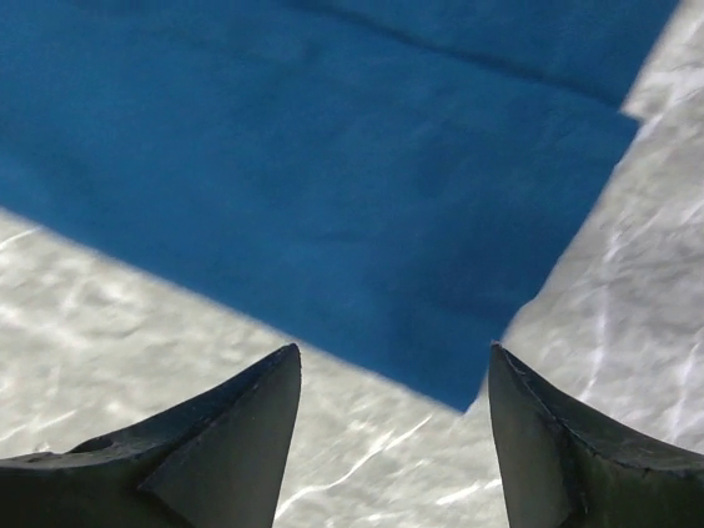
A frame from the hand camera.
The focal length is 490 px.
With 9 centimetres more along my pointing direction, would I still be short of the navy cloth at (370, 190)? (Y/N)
N
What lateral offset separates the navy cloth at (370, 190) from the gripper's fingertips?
left: 0.8 centimetres
